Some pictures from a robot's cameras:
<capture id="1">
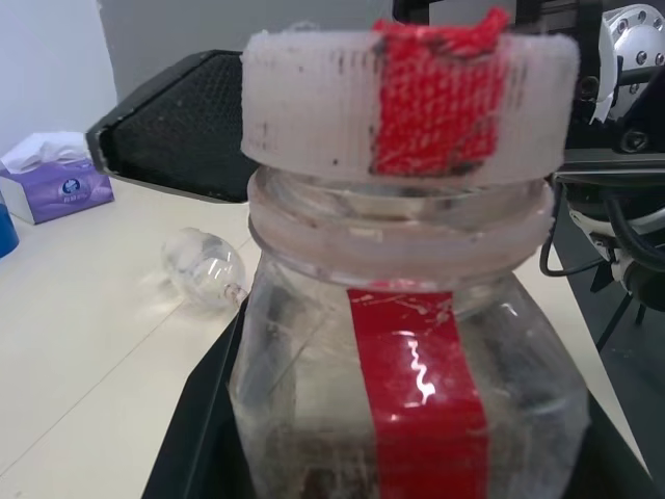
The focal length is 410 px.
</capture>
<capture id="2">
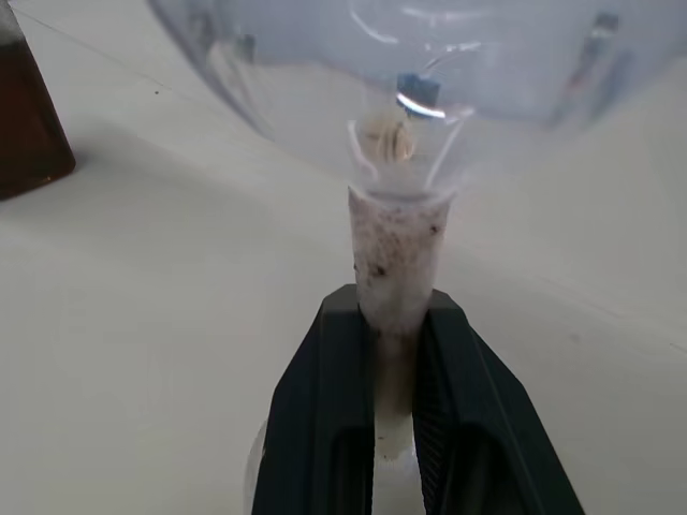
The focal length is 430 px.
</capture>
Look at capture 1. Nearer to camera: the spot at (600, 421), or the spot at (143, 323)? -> spot at (600, 421)
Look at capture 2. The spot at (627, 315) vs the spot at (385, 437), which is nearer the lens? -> spot at (385, 437)
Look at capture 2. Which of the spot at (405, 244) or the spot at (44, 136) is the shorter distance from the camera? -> spot at (405, 244)
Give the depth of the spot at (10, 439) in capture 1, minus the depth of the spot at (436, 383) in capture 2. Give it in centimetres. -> 20.9
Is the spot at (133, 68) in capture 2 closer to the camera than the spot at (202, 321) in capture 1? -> yes
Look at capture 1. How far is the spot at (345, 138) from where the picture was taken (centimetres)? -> 6.1
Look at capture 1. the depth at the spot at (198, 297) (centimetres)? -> 37.7
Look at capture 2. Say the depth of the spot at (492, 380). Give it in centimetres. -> 6.4
